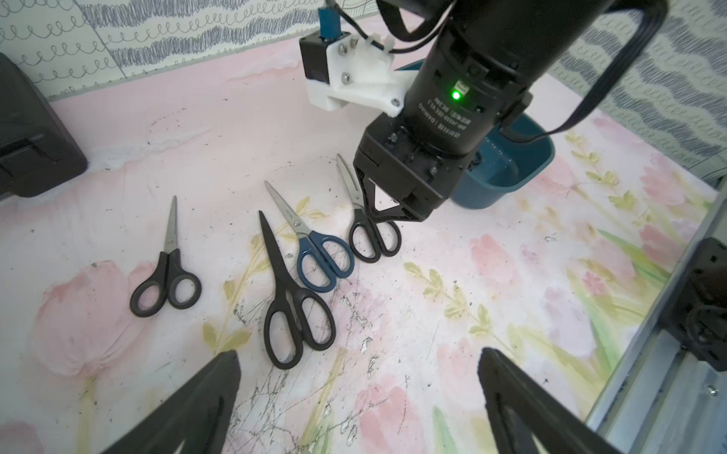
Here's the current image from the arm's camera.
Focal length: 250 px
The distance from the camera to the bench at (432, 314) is 29.5 cm.
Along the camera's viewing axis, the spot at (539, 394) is 7.1 cm out.
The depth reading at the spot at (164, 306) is 26.8 cm.
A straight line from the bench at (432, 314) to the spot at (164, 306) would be 29.0 cm long.
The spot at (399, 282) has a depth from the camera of 30.8 cm.
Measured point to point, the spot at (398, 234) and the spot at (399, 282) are 5.7 cm apart.
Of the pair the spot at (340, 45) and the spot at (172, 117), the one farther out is the spot at (172, 117).
